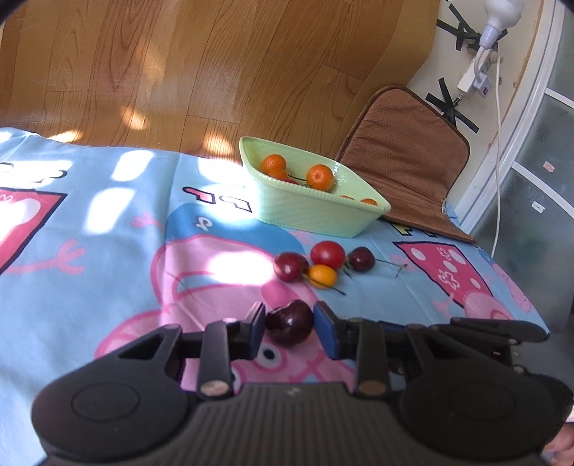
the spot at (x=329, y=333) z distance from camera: 11 centimeters
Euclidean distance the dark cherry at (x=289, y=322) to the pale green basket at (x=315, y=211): 15 centimeters
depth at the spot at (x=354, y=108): 44 centimeters
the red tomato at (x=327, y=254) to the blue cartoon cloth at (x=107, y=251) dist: 18 centimeters
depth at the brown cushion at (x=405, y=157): 52 centimeters
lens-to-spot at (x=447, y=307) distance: 27 centimeters
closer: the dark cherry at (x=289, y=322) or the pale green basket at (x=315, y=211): the dark cherry
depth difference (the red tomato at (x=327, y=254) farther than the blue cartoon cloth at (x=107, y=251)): 7 centimeters
